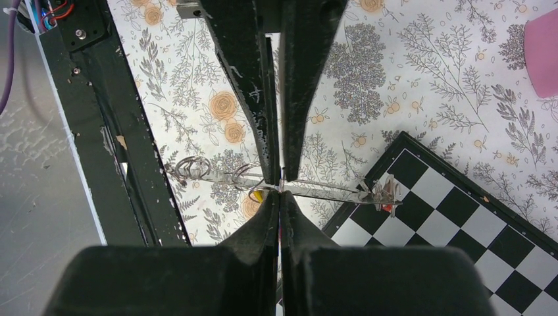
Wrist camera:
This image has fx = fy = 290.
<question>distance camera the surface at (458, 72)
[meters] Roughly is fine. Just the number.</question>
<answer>0.35</answer>
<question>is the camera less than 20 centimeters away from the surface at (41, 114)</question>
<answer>No.</answer>
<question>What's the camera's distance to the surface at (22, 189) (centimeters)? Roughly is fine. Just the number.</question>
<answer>44</answer>
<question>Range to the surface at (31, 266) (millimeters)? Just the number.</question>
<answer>436</answer>
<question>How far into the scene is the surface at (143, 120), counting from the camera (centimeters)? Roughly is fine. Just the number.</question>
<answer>41</answer>
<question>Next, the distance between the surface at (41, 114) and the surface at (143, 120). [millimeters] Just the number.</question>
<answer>173</answer>
